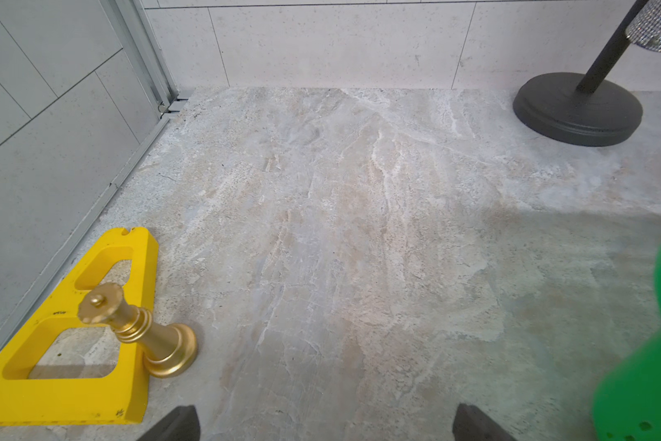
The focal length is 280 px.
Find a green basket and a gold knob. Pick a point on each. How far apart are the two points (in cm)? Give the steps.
Green basket: pixel (650, 399), depth ≈ 10.5 cm
Gold knob: pixel (169, 345), depth ≈ 15.3 cm
Gap in the image plane ≈ 21.1 cm
Depth gap = 15.3 - 10.5 = 4.8 cm
Straight-line distance = sqrt(gap in the image plane^2 + depth gap^2) = sqrt(21.1^2 + 4.8^2) = 21.6 cm
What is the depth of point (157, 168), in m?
0.284
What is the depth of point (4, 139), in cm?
22.6
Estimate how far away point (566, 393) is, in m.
0.148
